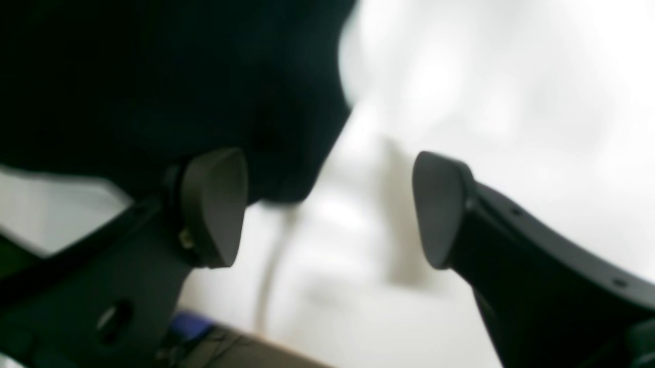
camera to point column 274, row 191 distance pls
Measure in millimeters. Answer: 181mm
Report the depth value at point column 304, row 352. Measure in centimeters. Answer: 20.1cm
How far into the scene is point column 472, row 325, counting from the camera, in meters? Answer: 0.163m
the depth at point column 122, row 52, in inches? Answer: 7.5in
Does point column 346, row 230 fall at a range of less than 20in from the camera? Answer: yes
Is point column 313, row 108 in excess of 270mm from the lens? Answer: no
